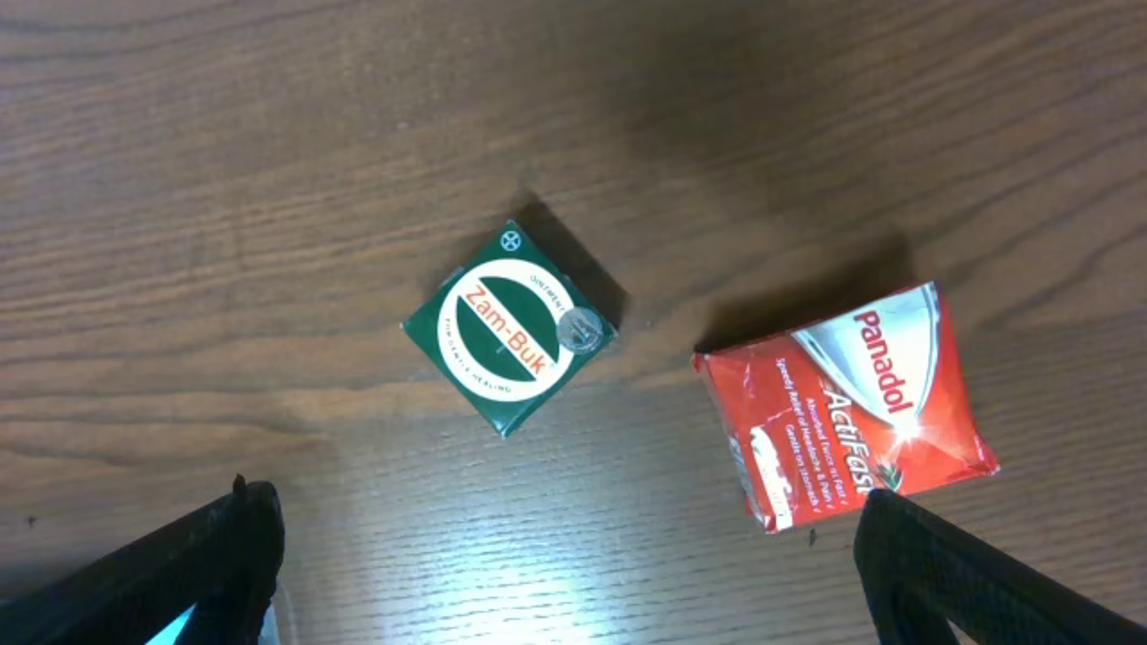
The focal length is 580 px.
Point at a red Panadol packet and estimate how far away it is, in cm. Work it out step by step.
Position in the image: (846, 407)
Edge pixels: (732, 450), (961, 377)
Apparent size = √((961 - 732)² + (450 - 377)²) = 240 px
Physical size ≈ 8.4 cm
Distance from the camera = focal length · physical size / apparent size = 580 · 8.4 / 240 = 20.3 cm
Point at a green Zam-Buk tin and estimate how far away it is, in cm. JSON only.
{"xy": [511, 323], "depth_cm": 23.0}
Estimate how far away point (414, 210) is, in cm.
26.3
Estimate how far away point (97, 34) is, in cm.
28.2
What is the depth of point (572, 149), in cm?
25.4
